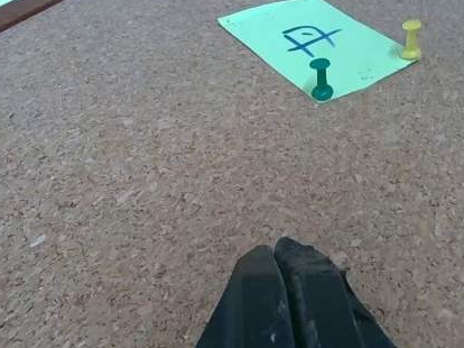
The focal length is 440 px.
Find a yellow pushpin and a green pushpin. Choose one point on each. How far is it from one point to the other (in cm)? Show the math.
Yellow pushpin: at (410, 39), depth ≈ 16.6 cm
Green pushpin: at (321, 79), depth ≈ 15.3 cm
Gap in the image plane ≈ 4.2 cm
Depth gap = 16.6 − 15.3 = 1.3 cm
Distance = √(gap in the image plane² + depth gap²) = √(4.2² + 1.3²) = 4.4 cm
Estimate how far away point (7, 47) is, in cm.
18.7
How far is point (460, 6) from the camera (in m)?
0.205
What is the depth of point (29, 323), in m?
0.099
